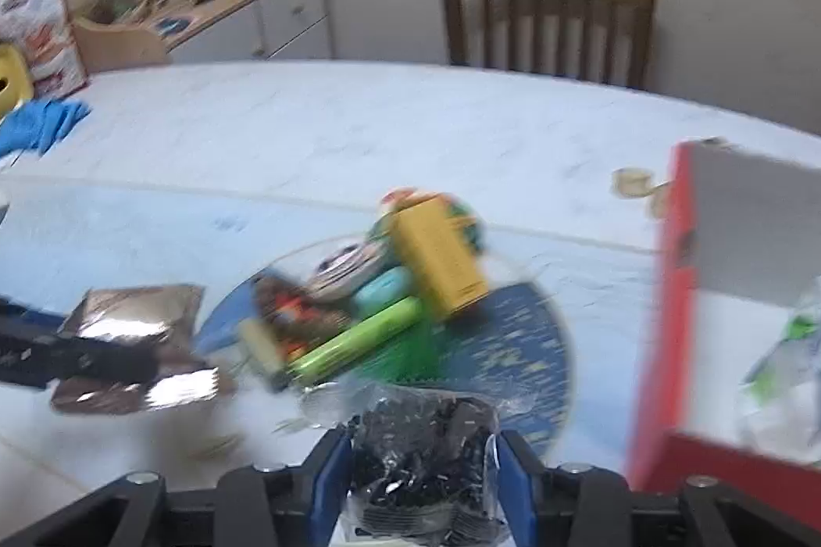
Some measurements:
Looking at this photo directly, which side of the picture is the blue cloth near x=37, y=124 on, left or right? left
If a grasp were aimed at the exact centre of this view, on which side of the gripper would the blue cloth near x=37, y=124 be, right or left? left
